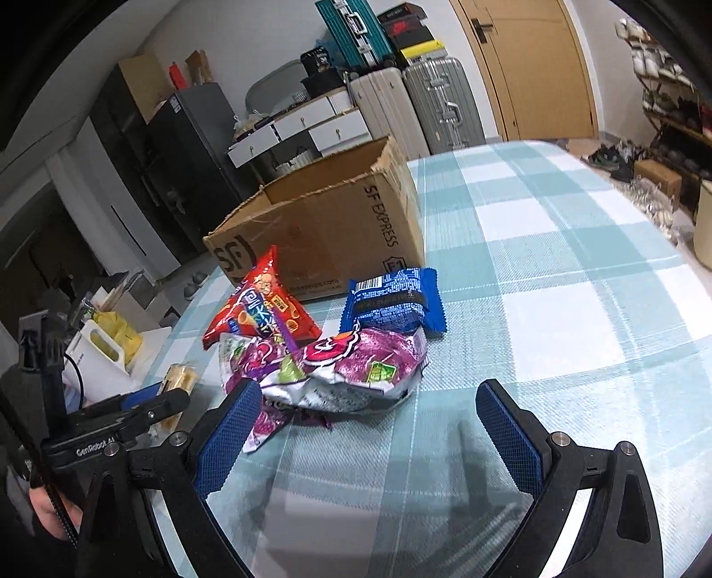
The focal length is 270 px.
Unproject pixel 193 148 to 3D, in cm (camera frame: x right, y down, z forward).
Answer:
(-127.9, -116.3, 142.9)

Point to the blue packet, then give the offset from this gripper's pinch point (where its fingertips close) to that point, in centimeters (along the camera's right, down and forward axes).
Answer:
(392,303), offset (1.5, -4.0, 5.5)

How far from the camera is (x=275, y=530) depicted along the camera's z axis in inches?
4.74

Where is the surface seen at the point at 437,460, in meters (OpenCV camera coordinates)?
(0.036, 0.081, 0.126)

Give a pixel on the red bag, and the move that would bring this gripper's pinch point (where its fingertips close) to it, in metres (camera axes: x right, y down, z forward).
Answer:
[263,307], offset (-0.080, -0.037, 0.064)

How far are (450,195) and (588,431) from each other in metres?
0.310

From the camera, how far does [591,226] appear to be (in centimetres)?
19.0

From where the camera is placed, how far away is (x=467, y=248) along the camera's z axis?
23.7cm

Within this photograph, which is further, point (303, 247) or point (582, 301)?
point (303, 247)

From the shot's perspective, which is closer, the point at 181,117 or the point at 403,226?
the point at 403,226

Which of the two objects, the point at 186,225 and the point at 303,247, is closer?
the point at 303,247

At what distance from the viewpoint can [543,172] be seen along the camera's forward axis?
0.288 meters

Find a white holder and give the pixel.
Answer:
(103, 356)

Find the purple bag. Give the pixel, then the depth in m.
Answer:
(338, 369), 0.128 m

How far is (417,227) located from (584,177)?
0.261 metres

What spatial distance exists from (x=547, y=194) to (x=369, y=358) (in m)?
0.285

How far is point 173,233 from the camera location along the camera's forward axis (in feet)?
6.973

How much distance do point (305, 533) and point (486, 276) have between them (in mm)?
222

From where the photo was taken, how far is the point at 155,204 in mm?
1869

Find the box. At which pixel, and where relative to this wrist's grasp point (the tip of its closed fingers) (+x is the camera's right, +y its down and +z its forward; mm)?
(329, 222), offset (-30, -100, 67)

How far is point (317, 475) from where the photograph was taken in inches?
5.61

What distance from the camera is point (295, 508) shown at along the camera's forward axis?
129mm
